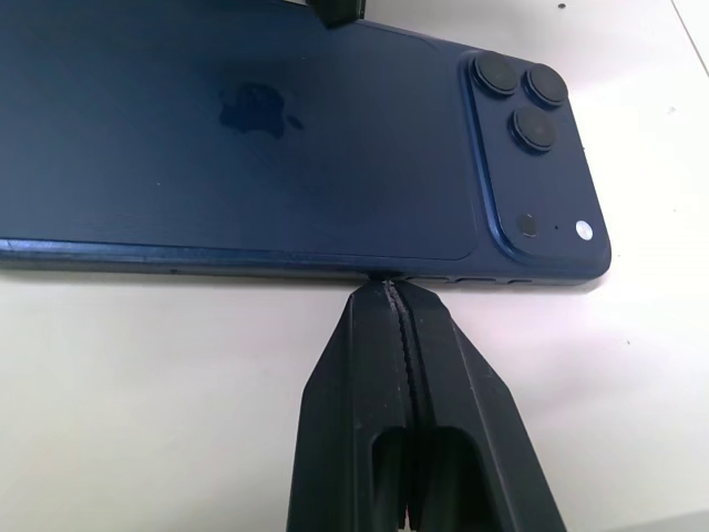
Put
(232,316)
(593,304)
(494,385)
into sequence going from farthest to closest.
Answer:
(593,304)
(232,316)
(494,385)

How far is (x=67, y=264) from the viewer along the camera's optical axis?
0.079m

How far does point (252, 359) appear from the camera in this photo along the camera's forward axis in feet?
0.297

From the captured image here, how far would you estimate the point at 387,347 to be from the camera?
0.222 ft

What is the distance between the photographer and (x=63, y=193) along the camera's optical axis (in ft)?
0.262

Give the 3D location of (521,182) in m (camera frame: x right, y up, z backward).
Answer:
(0.046, 0.022, -0.115)

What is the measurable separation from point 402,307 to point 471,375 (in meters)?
0.018

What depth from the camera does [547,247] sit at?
0.360ft

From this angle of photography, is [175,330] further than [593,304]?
No

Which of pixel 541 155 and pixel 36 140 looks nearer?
pixel 36 140

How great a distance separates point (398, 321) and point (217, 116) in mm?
59

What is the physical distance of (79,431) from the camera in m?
0.081

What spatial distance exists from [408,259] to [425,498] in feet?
0.160

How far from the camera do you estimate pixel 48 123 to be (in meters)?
0.084

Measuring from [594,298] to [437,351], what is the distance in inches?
3.33

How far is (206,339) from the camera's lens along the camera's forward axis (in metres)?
0.089

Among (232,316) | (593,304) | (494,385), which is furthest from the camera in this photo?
(593,304)

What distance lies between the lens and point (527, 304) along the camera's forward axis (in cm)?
11.6

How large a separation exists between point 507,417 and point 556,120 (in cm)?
10.3

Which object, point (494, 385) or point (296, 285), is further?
point (296, 285)

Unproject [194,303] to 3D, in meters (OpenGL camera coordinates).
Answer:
(-0.031, -0.008, -0.088)

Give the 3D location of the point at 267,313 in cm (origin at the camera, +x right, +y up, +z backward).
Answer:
(-1.7, -1.0, -9.1)
